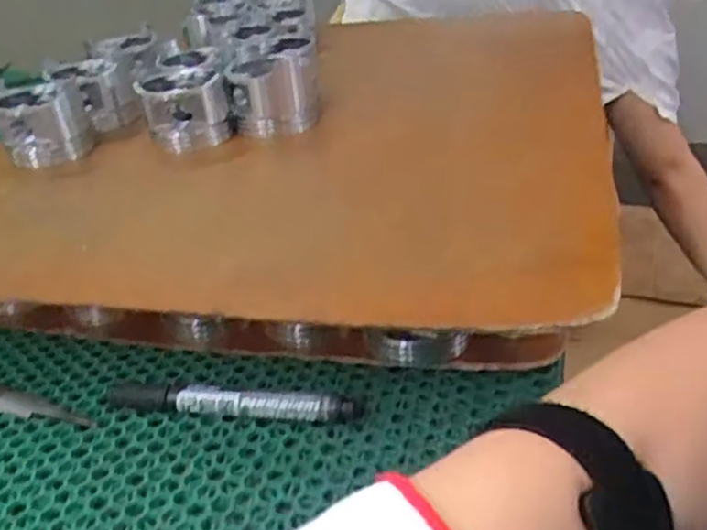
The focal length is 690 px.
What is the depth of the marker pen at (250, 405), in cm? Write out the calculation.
Edges: (107, 394), (362, 410)
Actual size across the line of sight ≈ 14.3 cm
Size in pixels = sqrt((362 - 107)^2 + (410 - 394)^2) = 256 px
Distance from the camera = focal length * actual size / size in pixels = 690 * 14.3 / 256 = 38.5 cm
